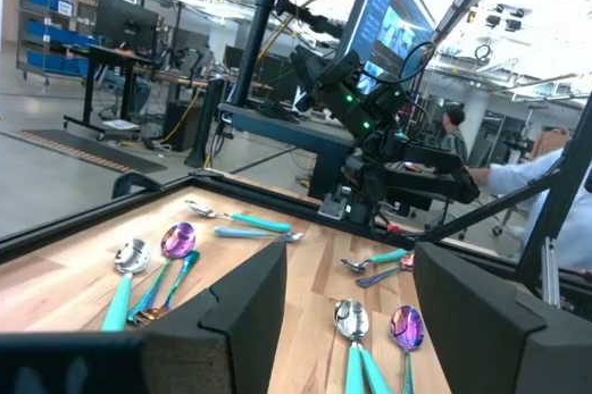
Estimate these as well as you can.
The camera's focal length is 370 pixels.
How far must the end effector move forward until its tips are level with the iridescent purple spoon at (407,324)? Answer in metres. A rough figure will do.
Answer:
0.28 metres
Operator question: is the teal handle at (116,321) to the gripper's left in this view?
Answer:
Yes
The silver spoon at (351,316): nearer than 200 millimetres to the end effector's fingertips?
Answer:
No
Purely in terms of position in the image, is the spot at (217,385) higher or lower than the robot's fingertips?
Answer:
Lower
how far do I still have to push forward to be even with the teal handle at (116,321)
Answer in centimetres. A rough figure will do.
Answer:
18 centimetres
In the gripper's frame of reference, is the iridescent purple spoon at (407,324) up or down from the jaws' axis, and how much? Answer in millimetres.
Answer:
252 millimetres down
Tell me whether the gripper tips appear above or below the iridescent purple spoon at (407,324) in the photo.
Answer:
Above
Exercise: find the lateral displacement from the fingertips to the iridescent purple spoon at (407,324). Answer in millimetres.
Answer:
99 millimetres to the right
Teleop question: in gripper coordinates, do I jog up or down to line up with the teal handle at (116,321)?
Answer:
Down
